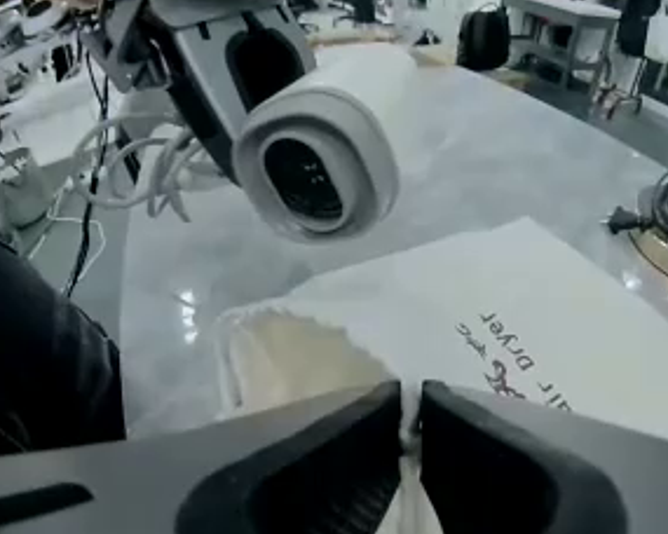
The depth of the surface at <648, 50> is 1428 millimeters.
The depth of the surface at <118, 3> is 147 millimeters.
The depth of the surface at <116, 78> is 202 millimeters.
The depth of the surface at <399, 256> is 313 millimeters.
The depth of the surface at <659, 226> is 248 millimeters.
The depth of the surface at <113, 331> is 1215 millimeters.
